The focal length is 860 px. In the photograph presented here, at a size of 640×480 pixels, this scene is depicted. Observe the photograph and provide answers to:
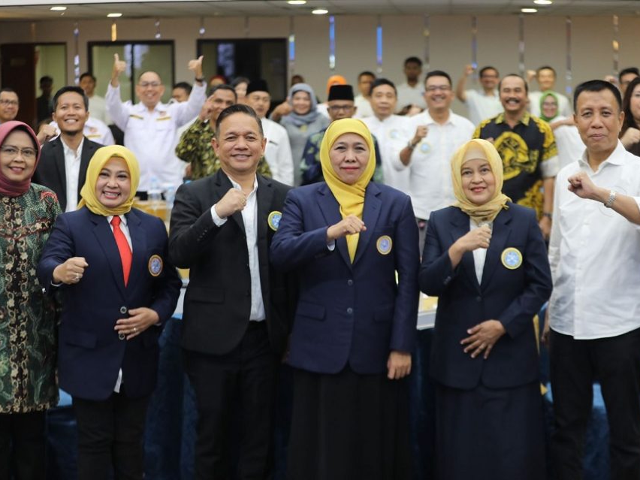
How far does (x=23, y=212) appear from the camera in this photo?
312cm

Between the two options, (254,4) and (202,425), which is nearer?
(202,425)

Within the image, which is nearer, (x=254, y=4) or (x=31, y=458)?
(x=31, y=458)

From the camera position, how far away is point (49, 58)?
1272cm

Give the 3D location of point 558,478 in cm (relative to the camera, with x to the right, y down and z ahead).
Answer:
(86, 86, 311)

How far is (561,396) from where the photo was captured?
10.0 feet

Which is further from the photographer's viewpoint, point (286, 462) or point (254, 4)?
point (254, 4)

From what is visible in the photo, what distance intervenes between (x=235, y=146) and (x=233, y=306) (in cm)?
58

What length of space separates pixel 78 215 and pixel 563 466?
1.95 metres

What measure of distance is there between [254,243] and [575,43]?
987 cm

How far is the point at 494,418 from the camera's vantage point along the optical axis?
2.94 m

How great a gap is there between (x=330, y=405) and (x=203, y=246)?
694 millimetres

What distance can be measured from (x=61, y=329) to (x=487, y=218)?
154cm

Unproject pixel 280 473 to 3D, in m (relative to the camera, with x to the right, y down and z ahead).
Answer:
(-0.15, 0.92, 3.39)

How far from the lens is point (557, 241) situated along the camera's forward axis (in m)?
3.20

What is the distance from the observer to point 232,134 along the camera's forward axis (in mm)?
3137

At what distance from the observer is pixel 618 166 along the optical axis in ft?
10.00

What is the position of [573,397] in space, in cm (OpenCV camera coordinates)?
(89, 56, 302)

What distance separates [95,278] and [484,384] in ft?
4.56

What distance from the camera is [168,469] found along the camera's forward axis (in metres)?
3.44

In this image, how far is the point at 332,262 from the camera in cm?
297
